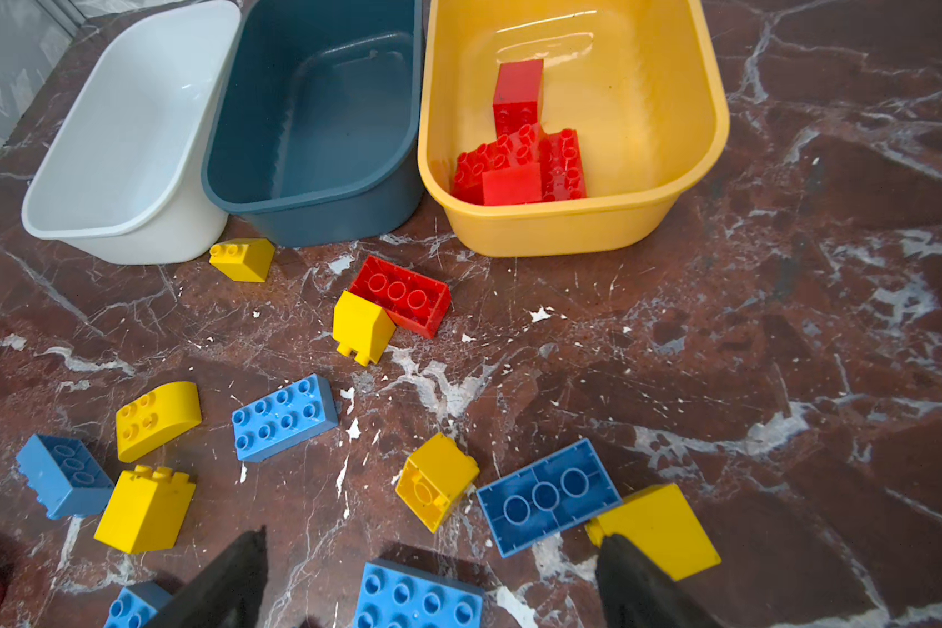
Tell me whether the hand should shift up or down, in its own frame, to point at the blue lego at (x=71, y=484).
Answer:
Down
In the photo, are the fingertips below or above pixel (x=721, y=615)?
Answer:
Above
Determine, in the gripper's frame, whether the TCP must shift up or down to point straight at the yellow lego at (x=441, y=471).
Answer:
Down
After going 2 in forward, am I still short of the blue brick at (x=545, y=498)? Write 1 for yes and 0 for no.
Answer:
1
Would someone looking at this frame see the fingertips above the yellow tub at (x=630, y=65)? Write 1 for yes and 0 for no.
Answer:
0
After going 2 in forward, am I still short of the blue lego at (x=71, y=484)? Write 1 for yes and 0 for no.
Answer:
1
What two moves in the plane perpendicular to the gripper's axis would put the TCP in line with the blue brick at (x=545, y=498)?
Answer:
0.064 m right; 0.070 m down
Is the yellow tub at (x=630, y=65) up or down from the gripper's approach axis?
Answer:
Up
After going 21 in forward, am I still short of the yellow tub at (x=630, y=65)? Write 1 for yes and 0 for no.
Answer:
0
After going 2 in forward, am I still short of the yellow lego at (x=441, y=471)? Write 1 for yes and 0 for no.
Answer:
1
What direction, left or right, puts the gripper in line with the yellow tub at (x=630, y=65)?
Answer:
Right
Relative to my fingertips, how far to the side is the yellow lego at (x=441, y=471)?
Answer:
0.011 m right
